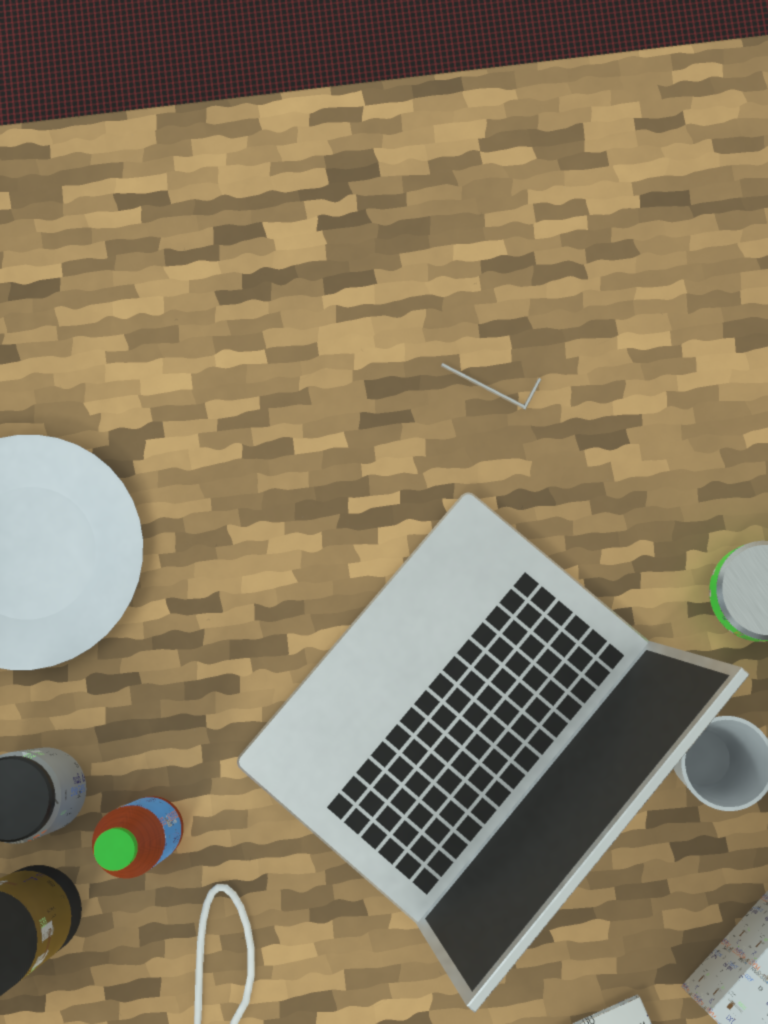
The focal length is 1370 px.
**Find the depth of the spot at pixel <688, 677>. [centimetres]**
The camera is 105.7 centimetres from the spot at pixel <688, 677>.

**depth check: the hex key at <493, 390> beyond the spot at pixel <37, 909>?**
Yes.

**Tell me how far into the scene the bottle at <137, 836> sits, measured from the camera. [centimetres]**
I'd estimate 102.9 centimetres.

**I want to know how far the cup at <727, 764> is from the camera. [centimetres]**
It's roughly 117.4 centimetres from the lens.

**If you stretched a string from the hex key at <493, 390> straight to the laptop at <483, 739>, how long would it be (centimetres)?**
They're about 30.6 centimetres apart.

